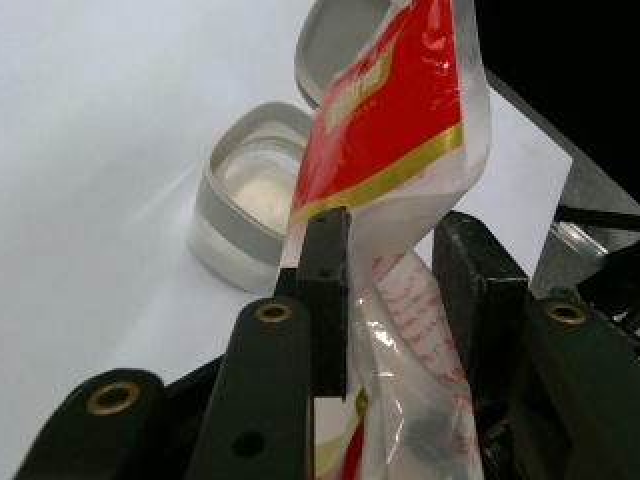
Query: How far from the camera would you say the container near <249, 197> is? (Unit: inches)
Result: 13.0 in
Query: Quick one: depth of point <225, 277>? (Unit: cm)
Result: 29.5 cm
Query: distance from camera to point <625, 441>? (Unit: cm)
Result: 4.8 cm
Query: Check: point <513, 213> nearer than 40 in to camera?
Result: yes
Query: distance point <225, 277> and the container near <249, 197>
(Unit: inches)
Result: 2.7 in
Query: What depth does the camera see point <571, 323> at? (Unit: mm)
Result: 70 mm
